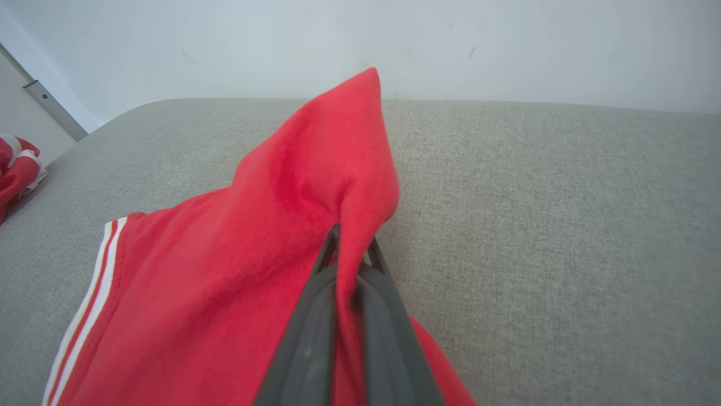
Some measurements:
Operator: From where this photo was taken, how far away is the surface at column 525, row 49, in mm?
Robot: About 353 millimeters.
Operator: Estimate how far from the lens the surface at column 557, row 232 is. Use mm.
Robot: About 158 millimeters.
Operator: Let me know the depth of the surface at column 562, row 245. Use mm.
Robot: About 152 millimeters.
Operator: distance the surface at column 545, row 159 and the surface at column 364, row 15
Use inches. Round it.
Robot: About 13 inches.
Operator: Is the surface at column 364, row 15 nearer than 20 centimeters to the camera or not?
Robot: Nope.
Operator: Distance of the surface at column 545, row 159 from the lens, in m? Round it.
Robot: About 0.20 meters.
